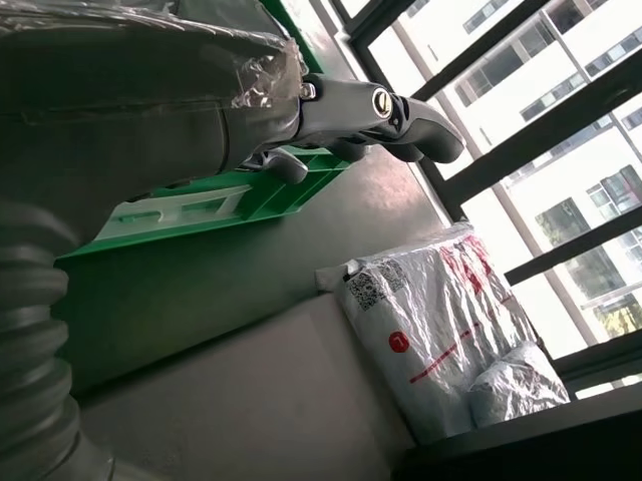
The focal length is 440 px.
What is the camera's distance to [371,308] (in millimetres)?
413

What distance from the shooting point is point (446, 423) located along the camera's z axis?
381mm

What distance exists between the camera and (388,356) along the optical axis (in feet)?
1.31

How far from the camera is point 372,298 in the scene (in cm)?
41.6
